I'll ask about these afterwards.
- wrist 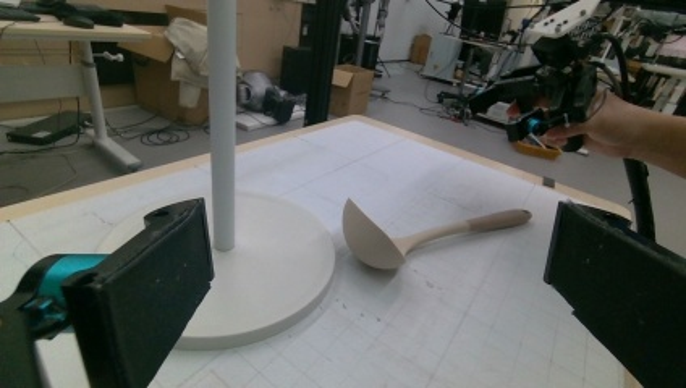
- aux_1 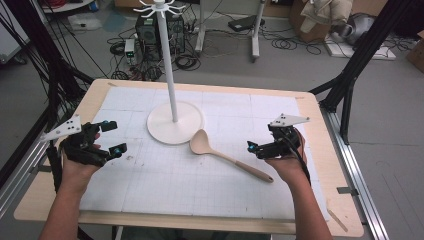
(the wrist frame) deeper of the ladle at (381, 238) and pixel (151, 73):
pixel (151, 73)
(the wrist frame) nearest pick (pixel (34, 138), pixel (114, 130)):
pixel (34, 138)
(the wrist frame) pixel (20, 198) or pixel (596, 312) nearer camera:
pixel (596, 312)
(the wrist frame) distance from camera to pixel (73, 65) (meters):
1.55
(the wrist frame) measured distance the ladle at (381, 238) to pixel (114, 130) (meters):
2.19
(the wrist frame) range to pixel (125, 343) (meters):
0.06
